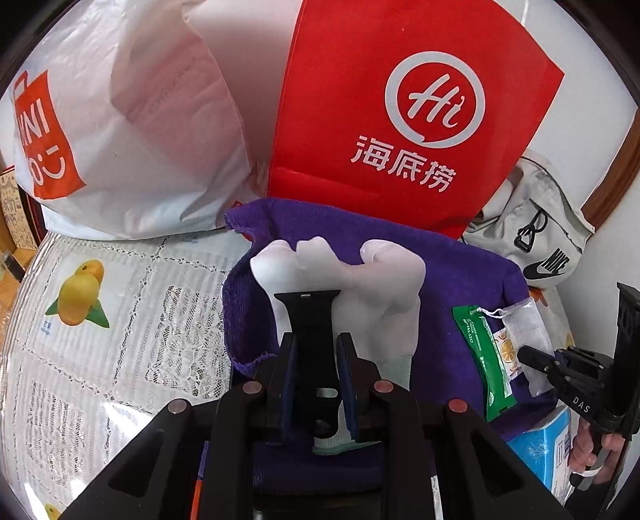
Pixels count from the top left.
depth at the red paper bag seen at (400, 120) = 0.150 m
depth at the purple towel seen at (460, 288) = 0.239 m
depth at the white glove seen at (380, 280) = 0.120 m
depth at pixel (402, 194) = 0.207 m
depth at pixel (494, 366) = 0.186 m
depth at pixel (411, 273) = 0.123 m
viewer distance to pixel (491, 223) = 0.261 m
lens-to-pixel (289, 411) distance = 0.076 m
